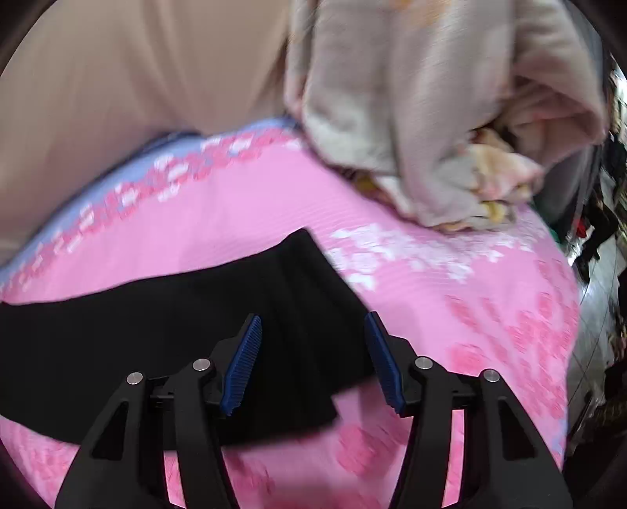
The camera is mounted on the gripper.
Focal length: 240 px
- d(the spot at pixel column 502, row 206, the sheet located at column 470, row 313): 20 centimetres
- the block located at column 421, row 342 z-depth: Block not found
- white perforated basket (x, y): White perforated basket not found
